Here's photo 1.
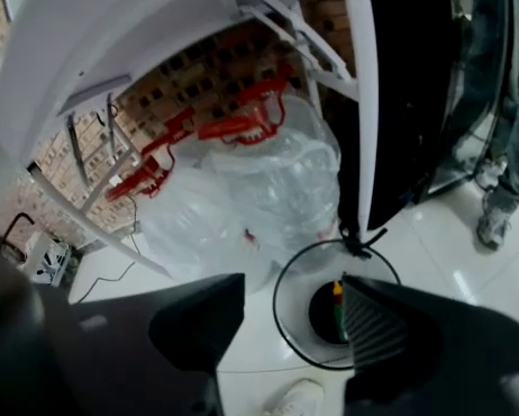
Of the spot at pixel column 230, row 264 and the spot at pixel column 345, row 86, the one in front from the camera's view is the spot at pixel column 345, row 86.
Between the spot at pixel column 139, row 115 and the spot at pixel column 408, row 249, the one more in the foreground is the spot at pixel column 408, row 249.
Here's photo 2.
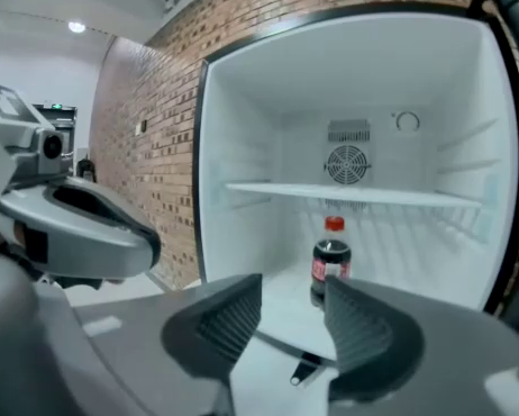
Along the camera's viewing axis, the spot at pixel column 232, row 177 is 11.9 in out.
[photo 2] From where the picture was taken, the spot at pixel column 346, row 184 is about 12.2 in away.
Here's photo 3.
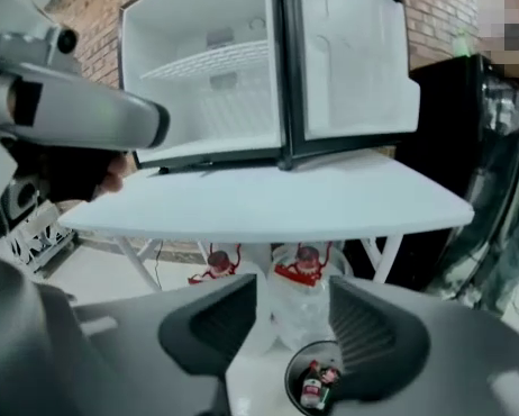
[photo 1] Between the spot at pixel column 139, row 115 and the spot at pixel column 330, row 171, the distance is 32.5 in.
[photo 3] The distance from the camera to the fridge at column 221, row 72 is 17.2 in.
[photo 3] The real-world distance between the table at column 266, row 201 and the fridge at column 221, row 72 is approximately 18.7 in.
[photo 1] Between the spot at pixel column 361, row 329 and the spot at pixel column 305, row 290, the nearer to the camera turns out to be the spot at pixel column 361, row 329.
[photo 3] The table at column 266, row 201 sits 9.2 in from the camera.
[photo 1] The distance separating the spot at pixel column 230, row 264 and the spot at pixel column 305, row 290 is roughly 9.3 in.
